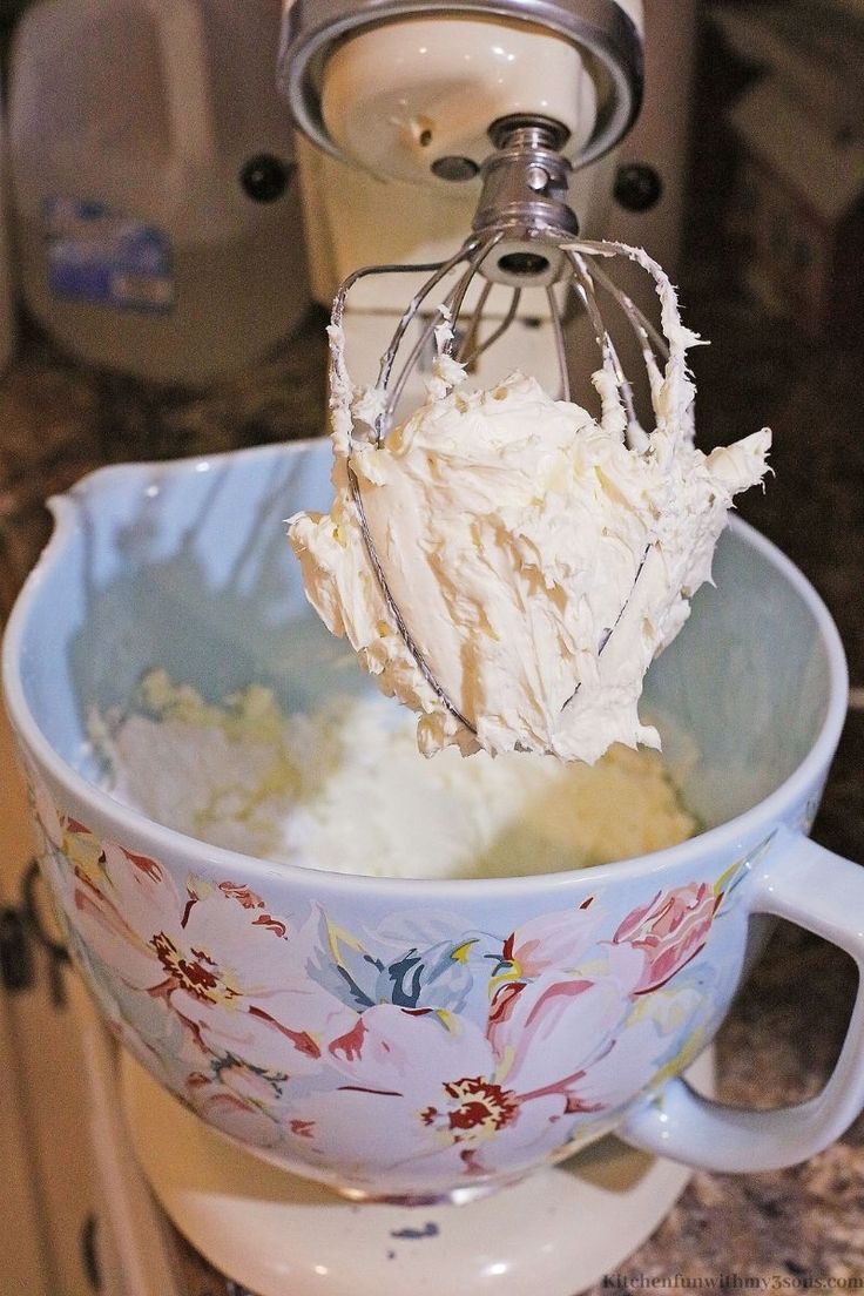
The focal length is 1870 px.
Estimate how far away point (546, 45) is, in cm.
52.4
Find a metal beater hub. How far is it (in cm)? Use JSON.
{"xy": [526, 203], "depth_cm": 50.2}
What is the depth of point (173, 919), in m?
0.465
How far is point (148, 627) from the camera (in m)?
0.664
